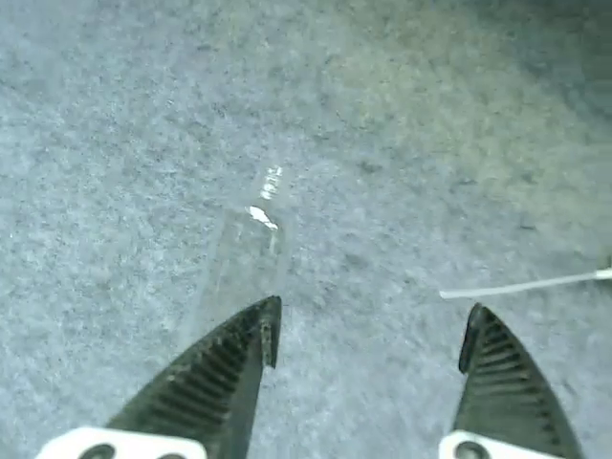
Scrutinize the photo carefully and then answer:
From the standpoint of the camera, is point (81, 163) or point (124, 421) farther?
point (81, 163)

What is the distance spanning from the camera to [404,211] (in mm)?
244

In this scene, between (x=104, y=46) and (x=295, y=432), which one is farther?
(x=104, y=46)

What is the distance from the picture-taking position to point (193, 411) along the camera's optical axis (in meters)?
0.08

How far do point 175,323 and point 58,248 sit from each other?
3.18 inches

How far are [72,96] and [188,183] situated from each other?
8.8 centimetres

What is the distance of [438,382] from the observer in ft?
0.77

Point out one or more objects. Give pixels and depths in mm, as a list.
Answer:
- bottle [245, 259]: 244 mm

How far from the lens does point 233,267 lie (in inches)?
9.58

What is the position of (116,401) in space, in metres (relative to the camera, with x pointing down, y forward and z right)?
(0.094, 0.238, -0.111)

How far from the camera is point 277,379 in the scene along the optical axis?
0.24 metres

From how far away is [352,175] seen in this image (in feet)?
0.81

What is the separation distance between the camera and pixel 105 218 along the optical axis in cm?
24.8

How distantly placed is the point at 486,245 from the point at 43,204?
254mm

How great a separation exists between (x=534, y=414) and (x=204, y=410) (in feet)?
0.21

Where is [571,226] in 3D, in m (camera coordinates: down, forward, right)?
(-0.002, 0.240, 0.141)

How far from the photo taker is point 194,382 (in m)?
0.09
